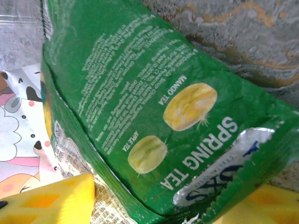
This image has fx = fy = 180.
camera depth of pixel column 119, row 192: 8 centimetres
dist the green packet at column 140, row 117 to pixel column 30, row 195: 5 centimetres
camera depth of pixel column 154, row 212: 7 centimetres
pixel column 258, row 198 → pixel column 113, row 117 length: 6 centimetres
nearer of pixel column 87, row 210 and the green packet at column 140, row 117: The green packet at column 140, row 117
